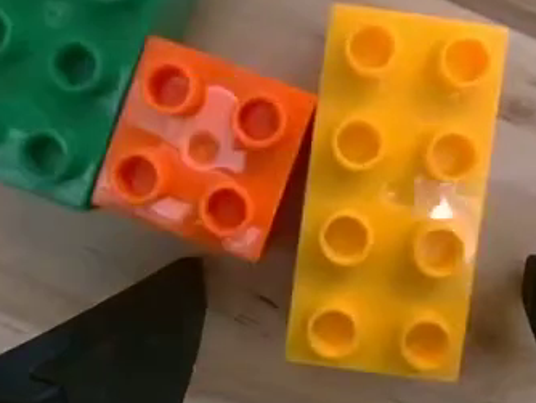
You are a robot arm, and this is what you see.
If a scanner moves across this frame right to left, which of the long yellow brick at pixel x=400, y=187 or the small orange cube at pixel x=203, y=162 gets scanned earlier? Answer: the long yellow brick
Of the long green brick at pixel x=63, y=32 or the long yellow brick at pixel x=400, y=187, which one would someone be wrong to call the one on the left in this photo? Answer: the long yellow brick
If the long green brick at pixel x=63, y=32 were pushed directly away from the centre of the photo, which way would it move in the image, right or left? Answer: left
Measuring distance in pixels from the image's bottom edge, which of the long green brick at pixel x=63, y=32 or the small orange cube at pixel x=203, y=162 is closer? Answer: the small orange cube
